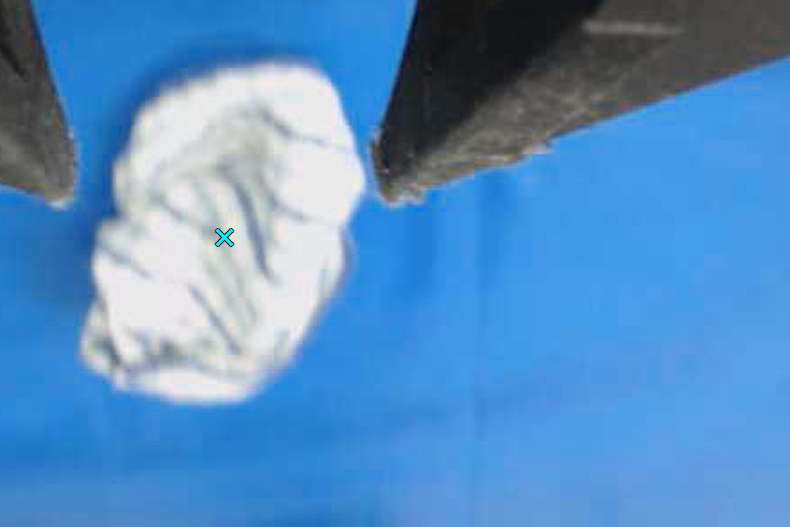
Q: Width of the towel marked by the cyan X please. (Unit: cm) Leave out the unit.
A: 9.5
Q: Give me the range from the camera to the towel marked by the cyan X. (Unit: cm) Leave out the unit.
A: 44.2
